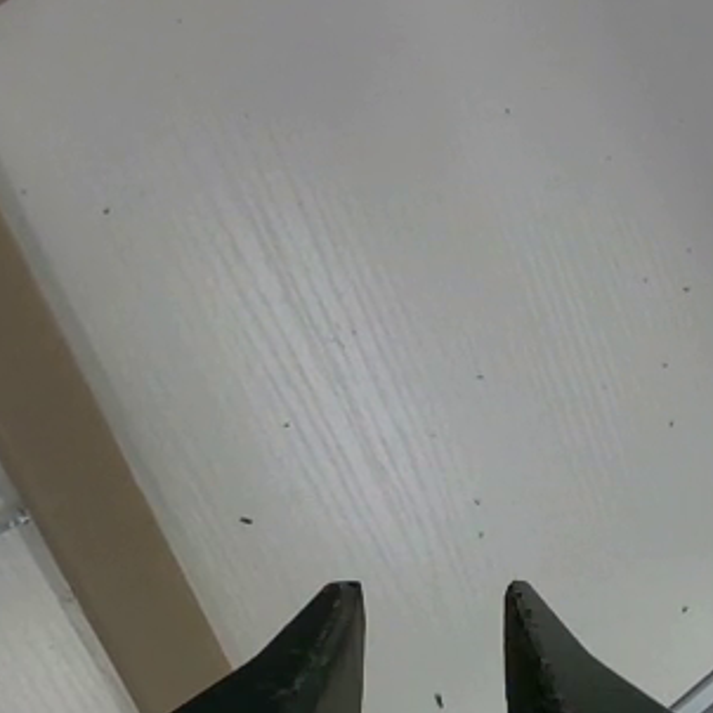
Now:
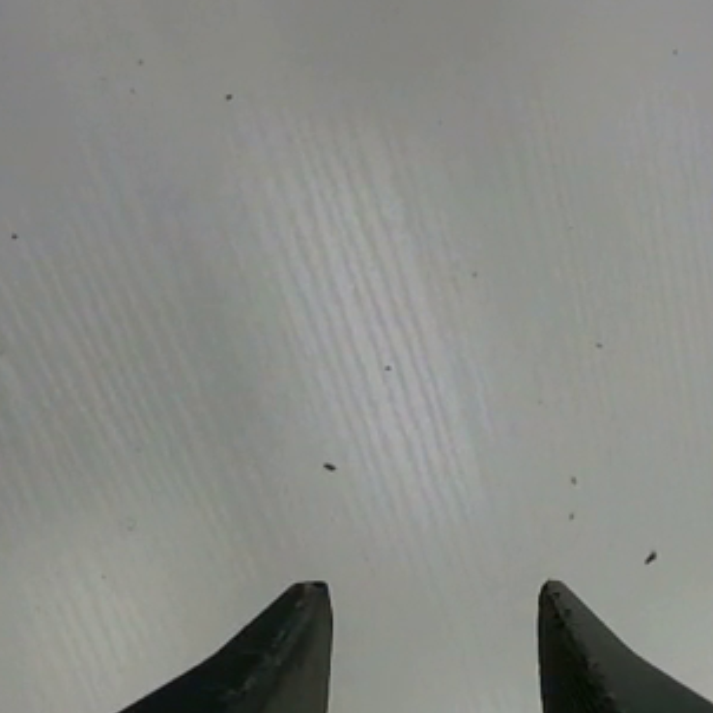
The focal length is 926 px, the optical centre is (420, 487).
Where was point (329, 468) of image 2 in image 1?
[246, 522]
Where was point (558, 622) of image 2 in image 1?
on the gripper
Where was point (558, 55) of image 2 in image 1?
[399, 130]
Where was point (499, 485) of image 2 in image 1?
[407, 515]
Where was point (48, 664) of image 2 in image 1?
out of view
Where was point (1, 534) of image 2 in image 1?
out of view
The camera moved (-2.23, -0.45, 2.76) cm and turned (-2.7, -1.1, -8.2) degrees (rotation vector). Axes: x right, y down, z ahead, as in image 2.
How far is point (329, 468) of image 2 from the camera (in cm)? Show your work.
In image 1: (246, 522)
Lens distortion: small
With the camera's turn undone = (246, 522) rotated by (2.7, 1.1, 8.2) degrees = (264, 455)
Parallax in x = 264 − 329 = -65 px
Pixels from centre = 264 − 420 = -156 px
Depth = (focal length × move right − pixels from centre × move ahead) / parallax = (926 × (-2.23) − (-156) × 2.76) / (-65) = (-2064.98 − (-430.56)) / (-65) = -1634.42 / (-65) = 25.1 cm
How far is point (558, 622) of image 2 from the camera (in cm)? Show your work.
In image 1: it moves with the camera, so can't triangulate
Depth ≈ 12.4 cm
